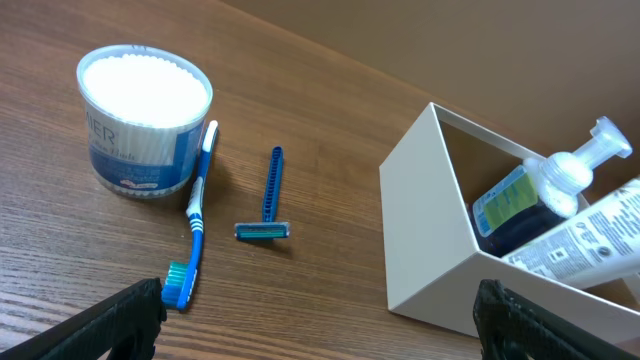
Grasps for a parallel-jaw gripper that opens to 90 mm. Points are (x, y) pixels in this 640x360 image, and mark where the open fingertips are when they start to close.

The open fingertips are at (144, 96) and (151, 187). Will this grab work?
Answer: No

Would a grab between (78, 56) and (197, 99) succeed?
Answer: No

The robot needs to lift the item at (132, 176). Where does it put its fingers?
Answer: [[73, 108], [212, 127]]

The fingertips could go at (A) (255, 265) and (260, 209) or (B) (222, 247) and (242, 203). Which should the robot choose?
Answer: A

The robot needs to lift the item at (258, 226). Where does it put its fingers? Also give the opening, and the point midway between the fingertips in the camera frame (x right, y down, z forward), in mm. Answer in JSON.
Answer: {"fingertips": [[256, 253], [260, 219]], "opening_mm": 32, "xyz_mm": [-51, 44, 261]}

